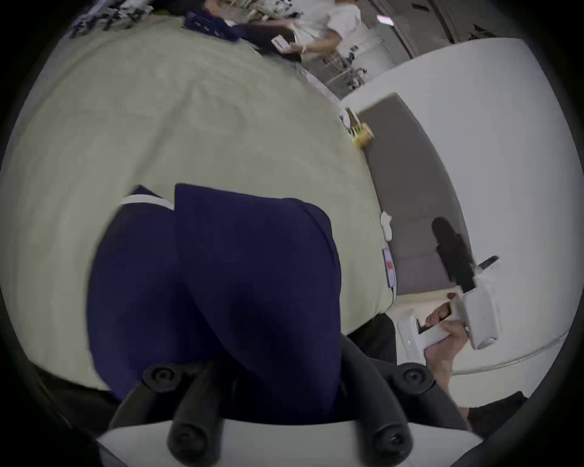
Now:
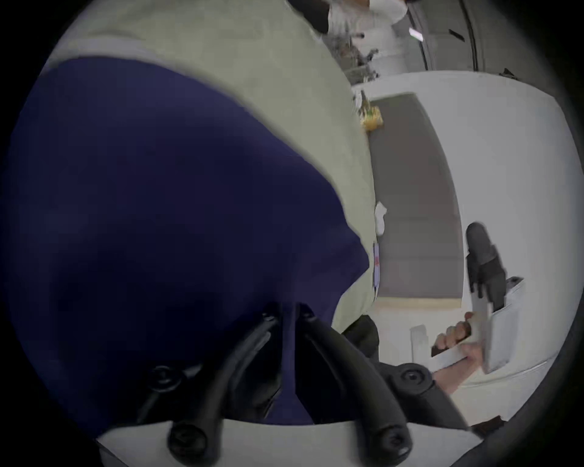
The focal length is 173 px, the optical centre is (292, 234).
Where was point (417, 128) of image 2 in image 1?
[405, 129]
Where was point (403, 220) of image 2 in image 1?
[409, 222]
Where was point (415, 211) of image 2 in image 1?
[418, 211]
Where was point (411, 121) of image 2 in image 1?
[399, 124]
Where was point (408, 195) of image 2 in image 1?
[409, 198]
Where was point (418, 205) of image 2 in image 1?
[419, 205]
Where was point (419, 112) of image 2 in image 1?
[404, 112]
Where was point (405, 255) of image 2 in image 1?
[415, 254]
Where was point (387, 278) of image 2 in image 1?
[404, 278]
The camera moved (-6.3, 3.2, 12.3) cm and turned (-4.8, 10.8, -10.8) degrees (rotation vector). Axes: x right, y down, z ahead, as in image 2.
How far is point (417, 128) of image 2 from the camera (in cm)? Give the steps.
In image 1: (405, 129)
Lens distortion: too large to triangulate
Depth by eye ≈ 59.3 cm
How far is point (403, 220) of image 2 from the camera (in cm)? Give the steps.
In image 1: (409, 222)
Lens distortion: too large to triangulate
Depth by eye ≈ 60.9 cm
